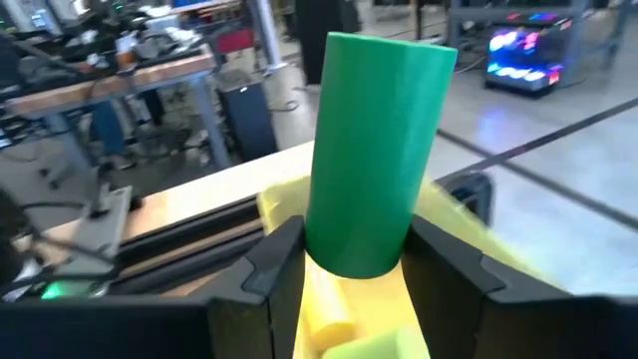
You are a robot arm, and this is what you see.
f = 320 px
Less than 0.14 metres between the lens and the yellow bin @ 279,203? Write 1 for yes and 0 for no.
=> 0
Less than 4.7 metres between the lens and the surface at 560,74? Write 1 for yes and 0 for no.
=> 1
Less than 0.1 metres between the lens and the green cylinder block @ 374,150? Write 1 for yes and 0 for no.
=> 1
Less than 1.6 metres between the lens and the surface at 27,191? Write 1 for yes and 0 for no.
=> 0
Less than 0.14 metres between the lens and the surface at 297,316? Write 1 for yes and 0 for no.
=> 1
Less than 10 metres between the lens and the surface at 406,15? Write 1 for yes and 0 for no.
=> 1
